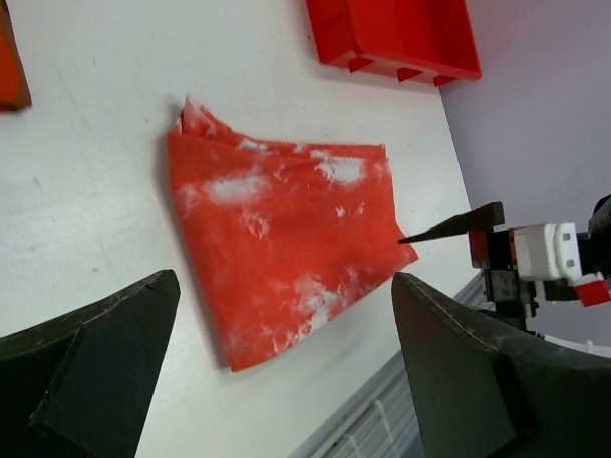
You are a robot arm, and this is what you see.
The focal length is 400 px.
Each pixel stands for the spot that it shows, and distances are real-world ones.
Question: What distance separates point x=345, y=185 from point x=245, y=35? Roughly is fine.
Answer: approximately 22 cm

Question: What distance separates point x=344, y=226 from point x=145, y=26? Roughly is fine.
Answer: approximately 31 cm

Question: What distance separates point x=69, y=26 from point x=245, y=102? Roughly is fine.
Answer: approximately 18 cm

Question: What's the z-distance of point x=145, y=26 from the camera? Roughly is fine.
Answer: approximately 38 cm

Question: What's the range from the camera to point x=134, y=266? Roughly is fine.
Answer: approximately 34 cm

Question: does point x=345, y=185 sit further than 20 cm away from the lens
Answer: yep

